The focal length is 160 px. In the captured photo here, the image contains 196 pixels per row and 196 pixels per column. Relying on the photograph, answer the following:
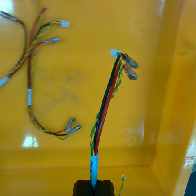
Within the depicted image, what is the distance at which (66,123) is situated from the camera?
24.0cm

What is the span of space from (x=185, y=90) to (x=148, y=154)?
5.17 inches

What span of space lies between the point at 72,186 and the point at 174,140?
0.167 metres

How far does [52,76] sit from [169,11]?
165mm

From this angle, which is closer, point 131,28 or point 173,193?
point 131,28

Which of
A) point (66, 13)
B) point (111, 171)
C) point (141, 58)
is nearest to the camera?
point (66, 13)

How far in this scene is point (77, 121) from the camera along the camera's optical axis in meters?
0.240

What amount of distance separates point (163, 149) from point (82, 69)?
0.173 m

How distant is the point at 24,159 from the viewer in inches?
10.15

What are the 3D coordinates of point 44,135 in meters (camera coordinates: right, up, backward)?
(-0.082, -0.058, -0.244)

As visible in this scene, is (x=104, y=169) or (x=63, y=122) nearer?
(x=63, y=122)

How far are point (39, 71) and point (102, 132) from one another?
0.128 metres

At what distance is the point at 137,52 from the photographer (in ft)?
0.696

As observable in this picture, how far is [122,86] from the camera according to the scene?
0.227 m

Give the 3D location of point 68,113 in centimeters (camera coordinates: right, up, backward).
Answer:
(-4.3, -2.3, -23.4)

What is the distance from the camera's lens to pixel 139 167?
0.280m

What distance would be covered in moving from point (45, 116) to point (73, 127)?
0.144ft

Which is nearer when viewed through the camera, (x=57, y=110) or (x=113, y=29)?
(x=113, y=29)

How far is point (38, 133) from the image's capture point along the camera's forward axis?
0.242 meters

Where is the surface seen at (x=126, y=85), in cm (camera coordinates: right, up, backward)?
(3.9, 1.6, -22.7)

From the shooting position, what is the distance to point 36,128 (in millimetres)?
239

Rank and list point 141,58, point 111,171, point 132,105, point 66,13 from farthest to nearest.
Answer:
point 111,171
point 132,105
point 141,58
point 66,13

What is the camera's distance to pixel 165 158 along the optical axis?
0.789 feet
